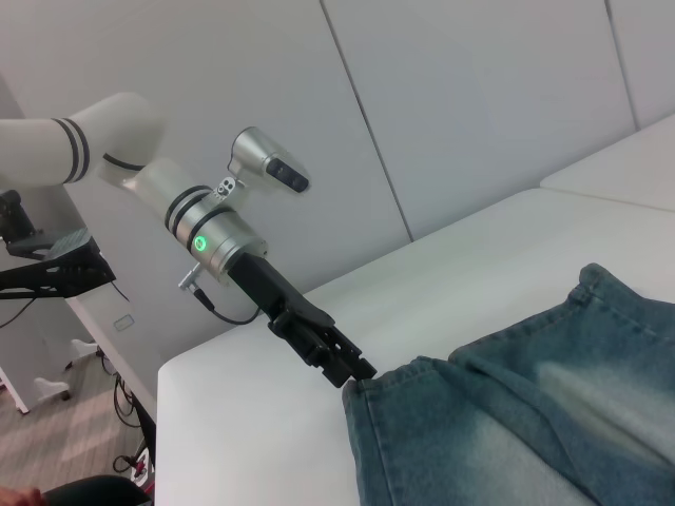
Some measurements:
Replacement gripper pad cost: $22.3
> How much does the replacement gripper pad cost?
$22.3
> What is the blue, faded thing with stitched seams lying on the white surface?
It is a piece of denim clothing.
> Which is nearer to the camera, would you say: the spot seen at (506, 423) or point (367, 55)?
the spot seen at (506, 423)
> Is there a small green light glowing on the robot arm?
Yes, there is.
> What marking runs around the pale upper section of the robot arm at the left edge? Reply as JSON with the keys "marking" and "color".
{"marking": "stripes", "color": "black"}
